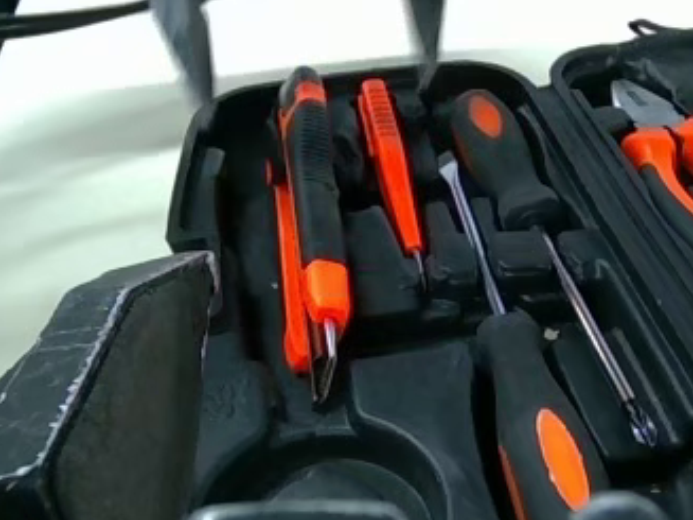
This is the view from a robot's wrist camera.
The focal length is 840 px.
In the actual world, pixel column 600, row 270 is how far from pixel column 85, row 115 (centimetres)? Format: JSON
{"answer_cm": 25.6}
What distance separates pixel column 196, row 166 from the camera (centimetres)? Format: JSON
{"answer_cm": 30.7}
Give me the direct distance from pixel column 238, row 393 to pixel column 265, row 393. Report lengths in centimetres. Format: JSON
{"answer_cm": 0.7}
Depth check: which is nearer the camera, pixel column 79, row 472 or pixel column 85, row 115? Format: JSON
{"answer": "pixel column 79, row 472"}
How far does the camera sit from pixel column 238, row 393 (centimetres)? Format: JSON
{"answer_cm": 22.3}
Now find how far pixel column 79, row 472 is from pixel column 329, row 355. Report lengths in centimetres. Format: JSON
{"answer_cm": 16.9}
